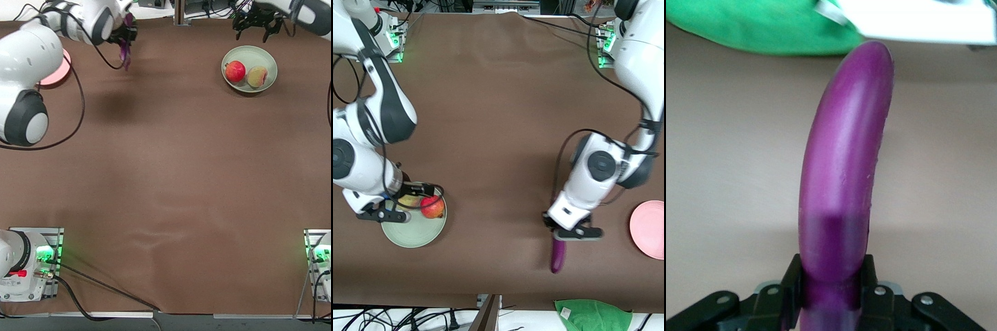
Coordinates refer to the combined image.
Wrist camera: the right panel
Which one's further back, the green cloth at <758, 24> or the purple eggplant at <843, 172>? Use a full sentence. Of the green cloth at <758, 24> and the purple eggplant at <843, 172>, the more remote from the camera is the green cloth.
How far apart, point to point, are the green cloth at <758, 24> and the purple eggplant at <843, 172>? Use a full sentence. The actual distance between the green cloth at <758, 24> and the purple eggplant at <843, 172> is close to 0.200 metres.
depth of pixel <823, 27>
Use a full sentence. The camera's distance to pixel <823, 27> comes out to 0.250 metres.
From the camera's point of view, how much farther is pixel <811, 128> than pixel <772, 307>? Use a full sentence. From the camera, pixel <811, 128> is more distant than pixel <772, 307> by 0.028 metres.
